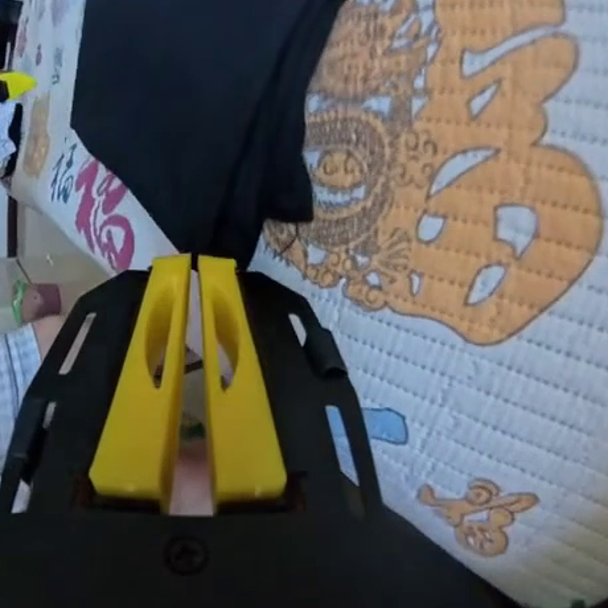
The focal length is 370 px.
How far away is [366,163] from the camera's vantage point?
17.7cm

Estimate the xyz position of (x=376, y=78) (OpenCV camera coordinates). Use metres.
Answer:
(0.041, -0.107, 0.164)

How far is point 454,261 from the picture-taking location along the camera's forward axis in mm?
161

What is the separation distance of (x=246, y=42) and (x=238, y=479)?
21.5 cm

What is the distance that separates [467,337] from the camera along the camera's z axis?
162 millimetres

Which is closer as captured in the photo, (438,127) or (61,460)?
(61,460)

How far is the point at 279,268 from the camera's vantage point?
21.7 centimetres

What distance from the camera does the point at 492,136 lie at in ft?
0.463

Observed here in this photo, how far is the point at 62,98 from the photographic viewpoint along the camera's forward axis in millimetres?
416

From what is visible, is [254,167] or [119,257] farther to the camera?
[119,257]

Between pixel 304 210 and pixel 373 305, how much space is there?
63 millimetres

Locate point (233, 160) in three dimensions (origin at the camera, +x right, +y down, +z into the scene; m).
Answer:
(-0.038, -0.082, 0.201)

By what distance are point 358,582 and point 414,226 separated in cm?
14.8

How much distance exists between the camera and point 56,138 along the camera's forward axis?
44.3 centimetres

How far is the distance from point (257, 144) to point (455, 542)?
9.56 inches

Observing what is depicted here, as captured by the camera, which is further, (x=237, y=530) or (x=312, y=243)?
(x=312, y=243)

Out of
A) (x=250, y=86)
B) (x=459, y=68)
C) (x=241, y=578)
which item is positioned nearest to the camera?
(x=241, y=578)

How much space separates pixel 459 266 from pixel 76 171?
18.00 inches

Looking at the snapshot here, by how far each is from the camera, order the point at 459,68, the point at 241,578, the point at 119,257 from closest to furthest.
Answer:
the point at 241,578
the point at 459,68
the point at 119,257

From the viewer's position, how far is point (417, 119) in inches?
6.21

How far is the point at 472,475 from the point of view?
16.6 cm

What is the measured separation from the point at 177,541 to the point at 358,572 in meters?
0.027

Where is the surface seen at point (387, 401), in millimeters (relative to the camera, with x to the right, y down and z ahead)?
(43, 48, 186)
